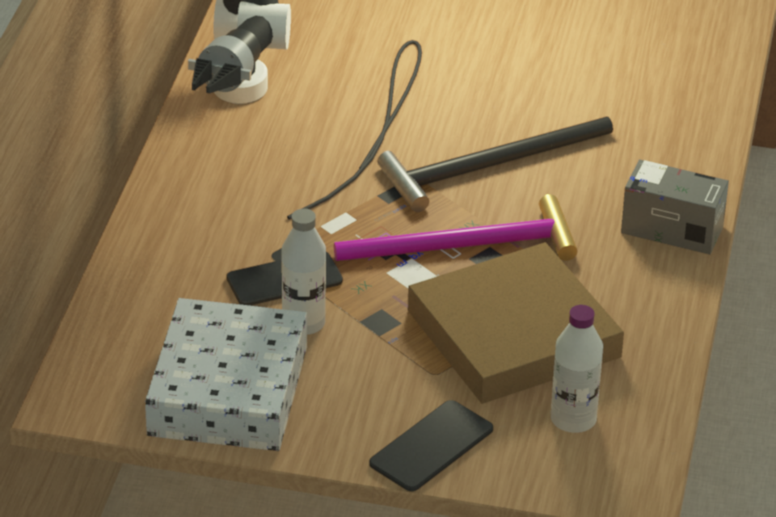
depth to the bottle located at column 577, row 372:
3.43 m
distance between the bottle located at column 577, row 372 and the spot at pixel column 280, row 263:
0.49 m
the spot at pixel column 713, row 136 depth value:
3.97 m
the spot at pixel column 558, row 214 / the hammer located at column 470, row 237 distance:
0.13 m
direct distance the box located at column 506, row 319–the spot at pixel column 713, row 136:
0.55 m
the hammer located at column 470, row 237 depth (from camera):
3.75 m
the box located at column 506, row 319 camera depth:
3.59 m
the spot at pixel column 558, row 214 range from camera:
3.79 m
